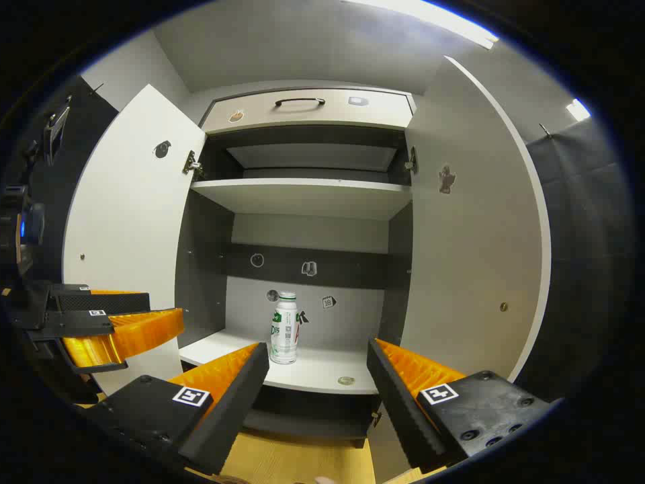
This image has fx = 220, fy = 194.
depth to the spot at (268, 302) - 57.2 centimetres
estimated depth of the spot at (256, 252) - 59.5 centimetres
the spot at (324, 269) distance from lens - 57.3 centimetres
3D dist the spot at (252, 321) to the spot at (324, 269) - 27.9 centimetres
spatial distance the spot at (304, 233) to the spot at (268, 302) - 24.3 centimetres
